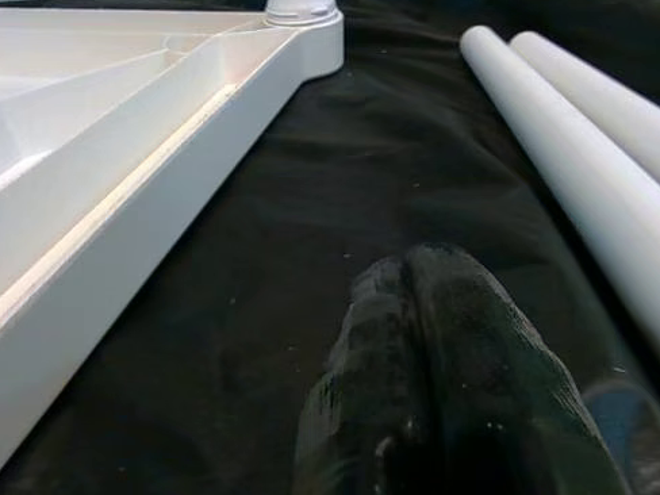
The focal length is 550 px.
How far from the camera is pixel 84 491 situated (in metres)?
0.134

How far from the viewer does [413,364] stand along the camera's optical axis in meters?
0.066

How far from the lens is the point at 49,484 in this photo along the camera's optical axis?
0.447ft

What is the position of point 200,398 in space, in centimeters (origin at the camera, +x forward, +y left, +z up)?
(15.3, 3.5, -4.1)

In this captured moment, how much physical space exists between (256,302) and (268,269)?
0.68 inches

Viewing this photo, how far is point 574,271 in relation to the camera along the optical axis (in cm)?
17.7

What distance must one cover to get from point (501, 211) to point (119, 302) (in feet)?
0.457

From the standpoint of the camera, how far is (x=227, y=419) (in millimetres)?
147

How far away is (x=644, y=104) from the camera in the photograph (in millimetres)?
227

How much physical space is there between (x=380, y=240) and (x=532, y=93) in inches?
4.69

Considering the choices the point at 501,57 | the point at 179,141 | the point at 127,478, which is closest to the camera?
the point at 127,478

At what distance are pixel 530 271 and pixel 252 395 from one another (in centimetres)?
9.8

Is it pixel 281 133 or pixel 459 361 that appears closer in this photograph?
pixel 459 361

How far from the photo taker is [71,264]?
0.153 meters

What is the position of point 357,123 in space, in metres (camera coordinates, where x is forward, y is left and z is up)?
(0.301, -0.016, 0.069)

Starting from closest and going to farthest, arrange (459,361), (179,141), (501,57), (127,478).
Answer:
(459,361) < (127,478) < (179,141) < (501,57)

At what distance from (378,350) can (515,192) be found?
17.1cm

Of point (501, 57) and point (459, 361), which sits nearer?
point (459, 361)

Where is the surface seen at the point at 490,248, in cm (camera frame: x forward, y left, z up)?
(19.1, -5.7, 0.0)

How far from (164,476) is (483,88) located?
0.913 ft

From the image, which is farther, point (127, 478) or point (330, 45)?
point (330, 45)

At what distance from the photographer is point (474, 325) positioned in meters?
0.066

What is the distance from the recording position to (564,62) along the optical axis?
0.947 ft
